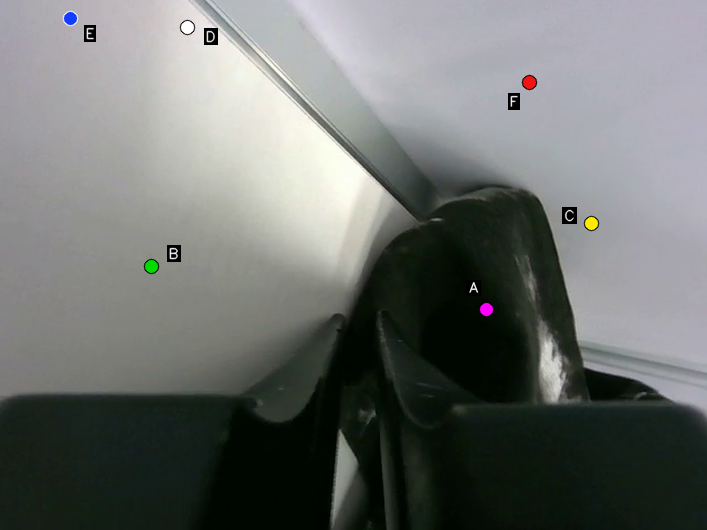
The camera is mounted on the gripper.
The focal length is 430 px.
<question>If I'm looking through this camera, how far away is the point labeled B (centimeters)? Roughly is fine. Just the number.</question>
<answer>9</answer>
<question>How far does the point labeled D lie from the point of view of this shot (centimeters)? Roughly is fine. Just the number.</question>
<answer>9</answer>
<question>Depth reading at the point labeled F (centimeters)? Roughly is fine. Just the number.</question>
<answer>13</answer>
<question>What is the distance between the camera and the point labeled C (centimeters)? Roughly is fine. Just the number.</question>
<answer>22</answer>
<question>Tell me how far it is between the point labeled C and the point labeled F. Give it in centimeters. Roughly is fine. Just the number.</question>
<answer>12</answer>
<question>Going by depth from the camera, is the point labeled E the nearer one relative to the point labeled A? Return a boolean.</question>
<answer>true</answer>
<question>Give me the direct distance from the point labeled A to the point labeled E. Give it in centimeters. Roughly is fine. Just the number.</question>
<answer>14</answer>
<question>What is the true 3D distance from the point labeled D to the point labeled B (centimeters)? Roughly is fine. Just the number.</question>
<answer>5</answer>
